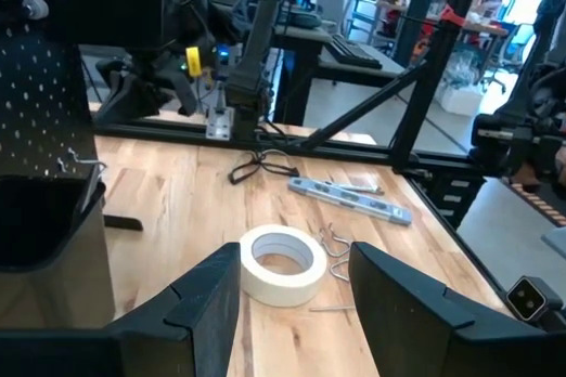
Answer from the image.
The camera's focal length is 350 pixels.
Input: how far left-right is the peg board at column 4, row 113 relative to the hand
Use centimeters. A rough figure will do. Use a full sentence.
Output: I need to move sideways to line up with the peg board at column 4, row 113, and the move is 21 centimeters to the left.
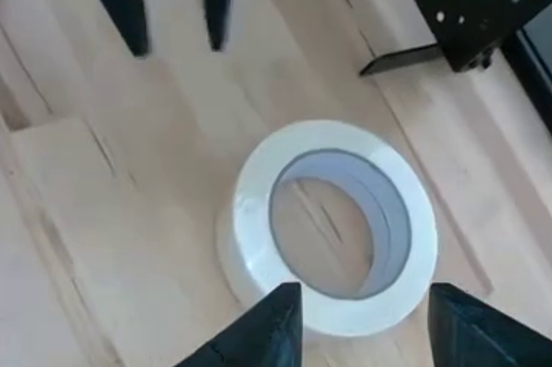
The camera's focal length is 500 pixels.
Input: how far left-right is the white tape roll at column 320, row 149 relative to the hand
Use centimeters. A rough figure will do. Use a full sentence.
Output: I need to move sideways to line up with the white tape roll at column 320, row 149, and the move is 1 centimeter to the left.
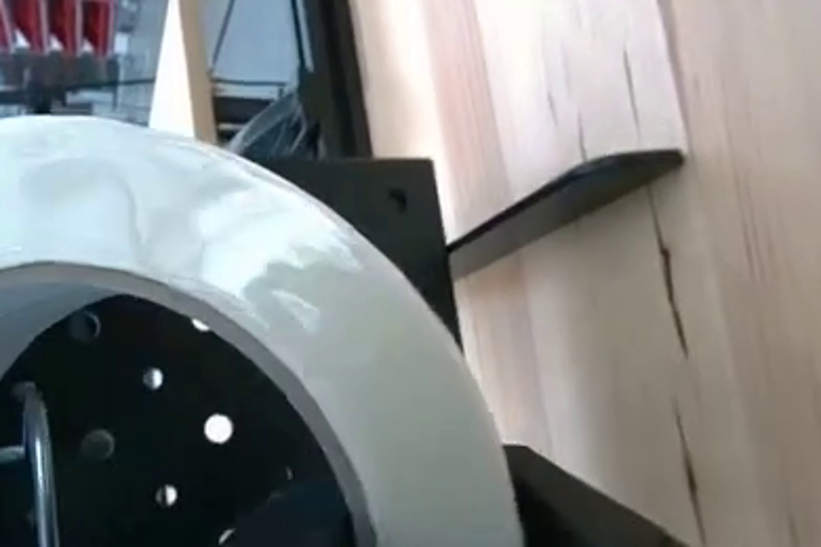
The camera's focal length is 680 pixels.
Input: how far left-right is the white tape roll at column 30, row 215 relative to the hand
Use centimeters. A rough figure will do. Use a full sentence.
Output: I need to move sideways to line up with the white tape roll at column 30, row 215, and the move is 5 centimeters to the left.
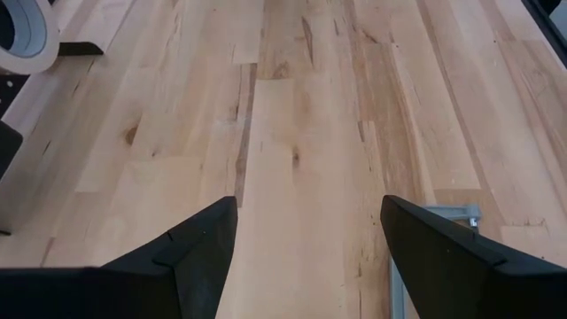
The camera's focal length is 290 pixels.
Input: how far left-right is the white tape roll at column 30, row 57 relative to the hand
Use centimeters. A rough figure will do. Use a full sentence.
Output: I need to move sideways to line up with the white tape roll at column 30, row 57, and the move is 29 centimeters to the left.
